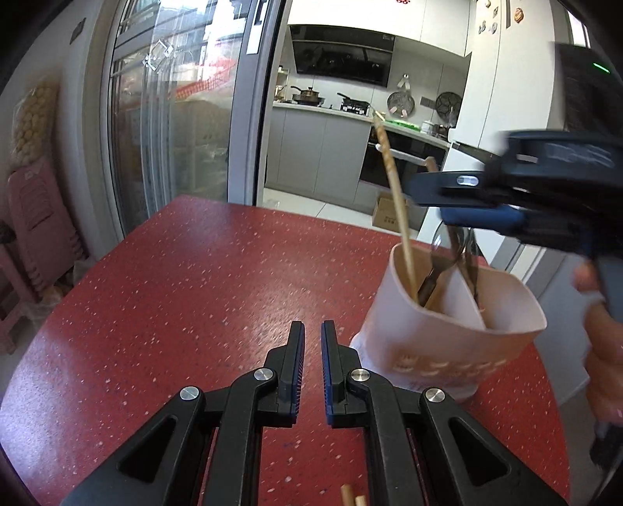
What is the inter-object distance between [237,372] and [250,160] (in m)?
0.420

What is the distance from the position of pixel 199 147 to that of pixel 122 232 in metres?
0.558

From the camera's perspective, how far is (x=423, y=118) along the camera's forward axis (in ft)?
5.629

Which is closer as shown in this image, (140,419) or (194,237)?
(140,419)

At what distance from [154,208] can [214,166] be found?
0.829 ft

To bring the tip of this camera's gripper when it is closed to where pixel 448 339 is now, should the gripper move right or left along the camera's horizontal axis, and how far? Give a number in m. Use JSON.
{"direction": "right", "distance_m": 0.085}

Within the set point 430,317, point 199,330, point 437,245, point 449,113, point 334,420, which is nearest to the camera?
point 334,420

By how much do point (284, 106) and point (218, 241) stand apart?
1730 mm

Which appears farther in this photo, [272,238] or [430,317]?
[272,238]

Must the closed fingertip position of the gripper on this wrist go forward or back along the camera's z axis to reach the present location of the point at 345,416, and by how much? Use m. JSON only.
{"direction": "back", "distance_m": 0.063}

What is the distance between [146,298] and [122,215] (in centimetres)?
81.0

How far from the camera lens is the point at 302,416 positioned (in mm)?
182

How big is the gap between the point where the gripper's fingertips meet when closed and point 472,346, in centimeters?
11.0

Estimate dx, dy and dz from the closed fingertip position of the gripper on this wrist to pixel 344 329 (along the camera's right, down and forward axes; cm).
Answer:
(3.5, 3.9, 14.1)

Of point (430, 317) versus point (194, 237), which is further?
point (194, 237)

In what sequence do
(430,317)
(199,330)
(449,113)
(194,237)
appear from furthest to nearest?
(449,113)
(194,237)
(199,330)
(430,317)

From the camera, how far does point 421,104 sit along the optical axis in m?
1.650

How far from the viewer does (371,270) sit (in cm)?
37.4

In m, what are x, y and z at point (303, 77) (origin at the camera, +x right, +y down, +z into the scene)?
(-0.102, -1.809, 1.781)

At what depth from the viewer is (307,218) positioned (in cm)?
48.2

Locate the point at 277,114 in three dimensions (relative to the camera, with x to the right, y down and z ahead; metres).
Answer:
(-0.301, -1.220, 1.645)

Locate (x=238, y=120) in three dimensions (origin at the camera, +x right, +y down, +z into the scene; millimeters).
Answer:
(-158, -303, 414)

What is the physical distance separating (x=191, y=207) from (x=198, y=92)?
1.131 ft

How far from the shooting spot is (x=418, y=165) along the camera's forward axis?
1.565m

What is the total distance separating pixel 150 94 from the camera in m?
0.423

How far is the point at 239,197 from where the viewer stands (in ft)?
1.708

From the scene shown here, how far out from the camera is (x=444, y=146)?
4.617 ft
